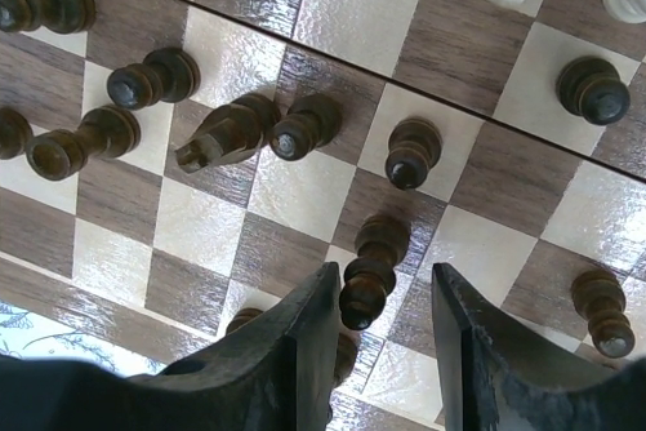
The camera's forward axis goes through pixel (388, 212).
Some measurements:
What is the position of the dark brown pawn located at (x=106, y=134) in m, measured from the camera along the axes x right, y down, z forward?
(-0.086, -0.024, 0.153)

